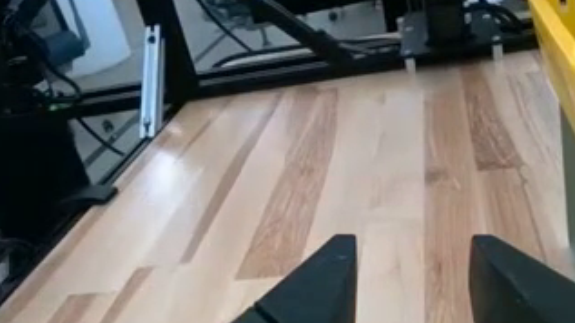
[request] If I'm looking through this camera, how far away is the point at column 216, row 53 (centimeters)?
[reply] 89.2 cm
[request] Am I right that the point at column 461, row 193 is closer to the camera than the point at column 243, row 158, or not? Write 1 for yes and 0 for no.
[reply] 1
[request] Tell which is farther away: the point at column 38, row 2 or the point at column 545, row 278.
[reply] the point at column 38, row 2
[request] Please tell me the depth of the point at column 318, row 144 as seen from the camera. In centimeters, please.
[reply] 59.8 cm
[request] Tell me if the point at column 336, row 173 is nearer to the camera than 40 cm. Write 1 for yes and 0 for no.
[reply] 0
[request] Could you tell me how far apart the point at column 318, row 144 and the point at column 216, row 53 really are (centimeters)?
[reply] 35.3 cm
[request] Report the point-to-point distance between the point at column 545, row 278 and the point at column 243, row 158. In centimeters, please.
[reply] 53.5 cm
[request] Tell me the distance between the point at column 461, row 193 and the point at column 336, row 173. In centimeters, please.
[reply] 12.3 cm
